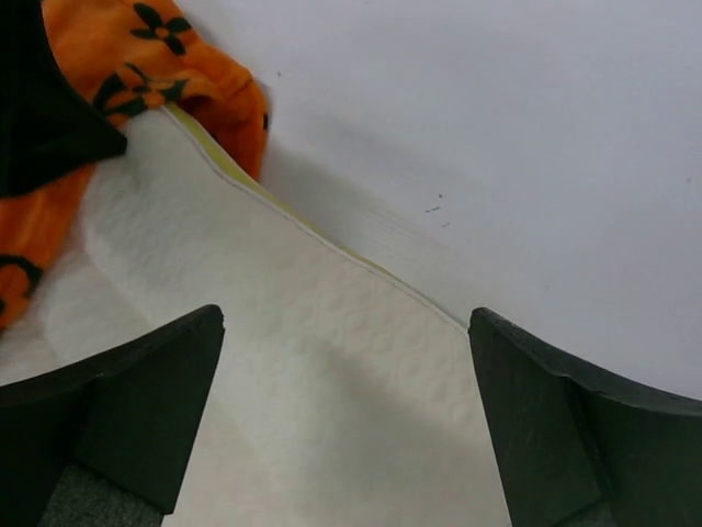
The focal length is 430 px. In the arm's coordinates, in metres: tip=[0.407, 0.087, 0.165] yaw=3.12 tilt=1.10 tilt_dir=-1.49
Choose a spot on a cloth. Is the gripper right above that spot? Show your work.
Cloth: at (127, 76)
Spot straight below the gripper: (377, 335)
Gap right in the image ~ -0.152 m
Gap up in the image ~ 0.159 m
Image right, in the arm's axes = (cos(yaw), sin(yaw)) = (cos(3.12), sin(3.12)) = (-1.000, 0.022)
Image up, in the arm's axes = (-sin(yaw), cos(yaw)) = (-0.022, -1.000)
Move = gap right * image right + gap up * image up = -0.152 * (-1.000, 0.022) + 0.159 * (-0.022, -1.000) = (0.149, -0.162) m
Goal = tip + move = (0.407, 0.087) + (0.149, -0.162) = (0.556, -0.075) m
Length of the move = sqrt(0.149**2 + (-0.162)**2) = 0.220 m
Lined up (within 0.02 m)? 0.220 >= 0.02, so no
